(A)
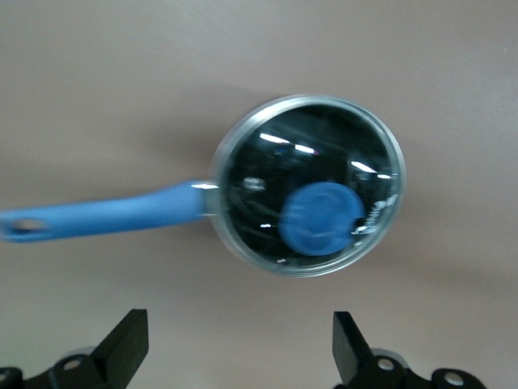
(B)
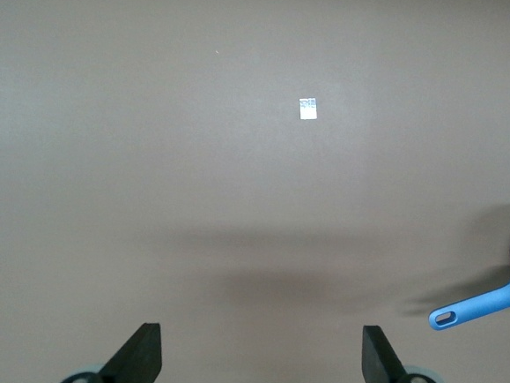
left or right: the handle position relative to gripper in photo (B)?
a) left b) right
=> b
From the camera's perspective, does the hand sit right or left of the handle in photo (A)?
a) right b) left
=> a
